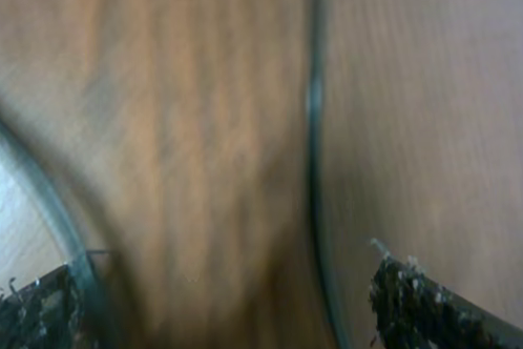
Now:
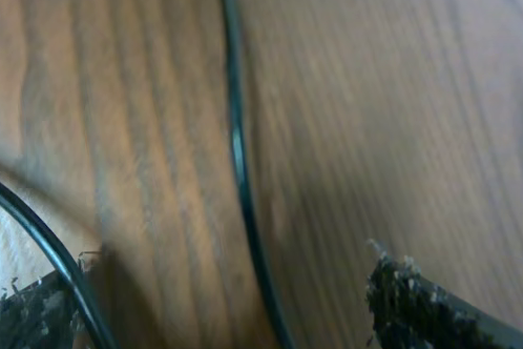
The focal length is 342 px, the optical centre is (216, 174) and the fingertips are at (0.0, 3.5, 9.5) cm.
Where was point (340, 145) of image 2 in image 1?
[390, 118]
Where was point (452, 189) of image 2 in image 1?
[492, 177]
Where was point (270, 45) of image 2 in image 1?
[340, 5]
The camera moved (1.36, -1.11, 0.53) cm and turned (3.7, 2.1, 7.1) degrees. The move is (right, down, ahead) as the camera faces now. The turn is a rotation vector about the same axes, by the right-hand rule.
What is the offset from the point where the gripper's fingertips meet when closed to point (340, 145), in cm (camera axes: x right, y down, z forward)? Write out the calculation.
Match in image 1: (390, 118)
Lens distortion: small
Without the rotation = (390, 118) rotated by (-3.7, -2.1, -7.1) degrees = (366, 122)
Shift in x = 366 - 340 = 26 px
Pixels from centre = 366 - 216 = 150 px
Depth = (focal length * move right - pixels from centre * move ahead) / shift = (342 * 1.36 - 150 * 0.53) / 26 = (465.12 - 79.5) / 26 = 385.62 / 26 = 14.8 cm
Right of the camera = (x - centre x) * depth / focal length = (340 - 216) * 14.8 / 342 = 5.4 cm
Down from the camera = (y - centre y) * depth / focal length = (145 - 174) * 14.8 / 342 = -1.3 cm
Offset = (right, down, depth) - fingertips = (5.4, -1.3, 14.8) - (0.0, 3.5, 9.5) = (5.4, -4.8, 5.3) cm
Between the fingers? no
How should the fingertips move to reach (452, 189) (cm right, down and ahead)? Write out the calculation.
Match in image 1: (492, 177)
Lens distortion: small
Without the rotation = (492, 177) rotated by (-3.7, -2.1, -7.1) degrees = (471, 166)
Shift in y = 166 - 189 = -23 px
Pixels from centre = 166 - 174 = -8 px
Depth = (focal length * move down - pixels from centre * move ahead) / shift = (342 * (-1.11) - (-8) * 0.53) / (-23) = (-379.62 - (-4.24)) / (-23) = -375.38 / (-23) = 16.3 cm
Right of the camera ≈ 11.4 cm
Down from the camera ≈ 0.8 cm
Offset = (right, down, depth) - fingertips = (11.4, 0.8, 16.3) - (0.0, 3.5, 9.5) = (11.4, -2.7, 6.8) cm
Between the fingers? no
